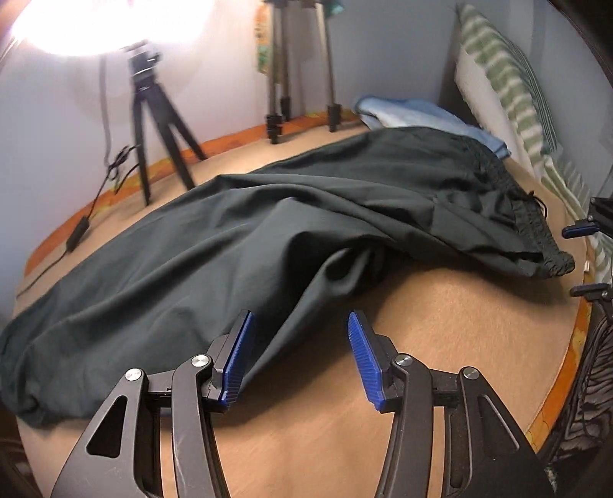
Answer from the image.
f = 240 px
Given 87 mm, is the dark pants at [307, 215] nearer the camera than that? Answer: Nope
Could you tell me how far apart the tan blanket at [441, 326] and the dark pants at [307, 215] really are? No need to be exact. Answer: About 148 mm, straight-line.
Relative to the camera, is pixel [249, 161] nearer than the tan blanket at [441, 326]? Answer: Nope
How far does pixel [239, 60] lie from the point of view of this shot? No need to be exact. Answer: Approximately 288 mm.
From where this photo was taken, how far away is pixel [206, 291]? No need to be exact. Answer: I'd estimate 185 mm.
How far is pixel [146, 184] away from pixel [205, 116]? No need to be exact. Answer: They're about 176 mm apart.
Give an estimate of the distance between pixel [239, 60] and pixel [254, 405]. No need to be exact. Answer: The distance is about 466 mm.
